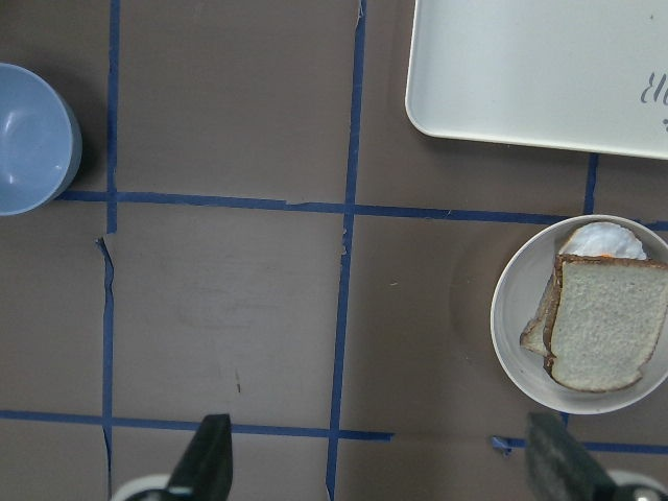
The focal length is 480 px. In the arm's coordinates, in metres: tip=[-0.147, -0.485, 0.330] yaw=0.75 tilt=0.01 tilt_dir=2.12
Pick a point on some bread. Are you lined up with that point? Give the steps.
Bread: at (609, 303)
Where the gripper would land: (348, 275)
Gap right in the image ≈ 0.243 m
Gap up in the image ≈ -0.021 m
Image right, in the arm's axes = (cos(yaw), sin(yaw)) = (cos(0.75), sin(0.75)) = (0.732, 0.682)
Image up, in the arm's axes = (-sin(yaw), cos(yaw)) = (-0.682, 0.732)
Move = gap right · image right + gap up · image up = 0.243 · (0.732, 0.682) + (-0.021) · (-0.682, 0.732) = (0.192, 0.150) m
Target = tip + move = (-0.147, -0.485) + (0.192, 0.150) = (0.045, -0.335) m
Distance to move = √(0.192² + 0.150²) = 0.244 m
Lined up (within 0.02 m)? 0.244 ≥ 0.02, so no
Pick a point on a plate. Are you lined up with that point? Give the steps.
Plate: at (523, 281)
Where the gripper would land: (348, 275)
Gap right in the image ≈ 0.177 m
Gap up in the image ≈ -0.006 m
Image right, in the arm's axes = (cos(yaw), sin(yaw)) = (cos(0.75), sin(0.75)) = (0.732, 0.682)
Image up, in the arm's axes = (-sin(yaw), cos(yaw)) = (-0.682, 0.732)
Move = gap right · image right + gap up · image up = 0.177 · (0.732, 0.682) + (-0.006) · (-0.682, 0.732) = (0.134, 0.116) m
Target = tip + move = (-0.147, -0.485) + (0.134, 0.116) = (-0.013, -0.369) m
Distance to move = √(0.134² + 0.116²) = 0.177 m
Lined up (within 0.02 m)? 0.177 ≥ 0.02, so no
